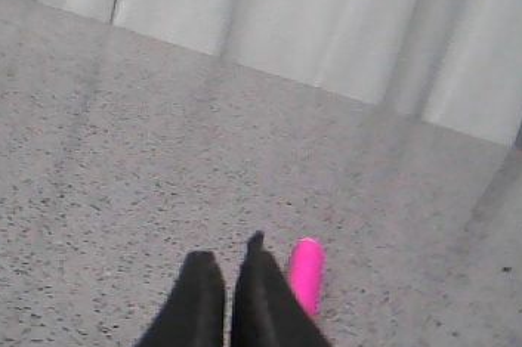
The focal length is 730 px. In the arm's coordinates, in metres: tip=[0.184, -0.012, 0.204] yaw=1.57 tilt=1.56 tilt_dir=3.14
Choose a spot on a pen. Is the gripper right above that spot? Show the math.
Pen: pixel (305, 275)
Going straight down, the gripper lands: below the image
Error right in the image ~ 0.065 m
Error up in the image ~ 0.171 m
Image right, in the arm's axes = (cos(yaw), sin(yaw)) = (cos(1.57), sin(1.57)) = (0.001, 1.000)
Image up, in the arm's axes = (-sin(yaw), cos(yaw)) = (-1.000, 0.001)
Move = error right * image right + error up * image up = 0.065 * (0.001, 1.000) + 0.171 * (-1.000, 0.001) = (-0.171, 0.065) m
Goal = tip + move = (0.184, -0.012) + (-0.171, 0.065) = (0.013, 0.053) m
Distance to move = sqrt((-0.171)**2 + 0.065**2) = 0.183 m
Lined up (within 0.02 m)? 0.183 >= 0.02, so no
